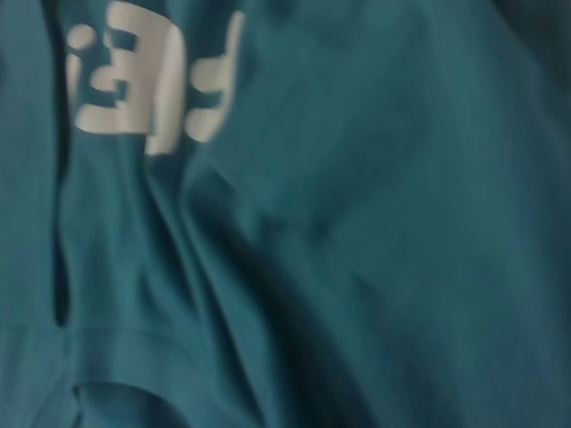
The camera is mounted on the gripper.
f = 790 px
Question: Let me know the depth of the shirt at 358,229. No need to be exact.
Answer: Approx. 0.24 m

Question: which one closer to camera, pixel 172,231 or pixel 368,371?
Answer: Pixel 368,371

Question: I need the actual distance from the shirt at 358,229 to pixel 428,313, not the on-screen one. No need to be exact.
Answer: Approx. 0.04 m

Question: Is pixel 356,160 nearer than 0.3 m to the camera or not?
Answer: Yes

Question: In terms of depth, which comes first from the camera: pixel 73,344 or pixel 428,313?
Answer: Pixel 428,313

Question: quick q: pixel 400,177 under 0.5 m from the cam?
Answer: Yes

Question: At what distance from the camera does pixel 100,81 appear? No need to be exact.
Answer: Approx. 0.37 m

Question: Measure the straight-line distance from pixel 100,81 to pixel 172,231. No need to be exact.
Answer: Approx. 0.10 m

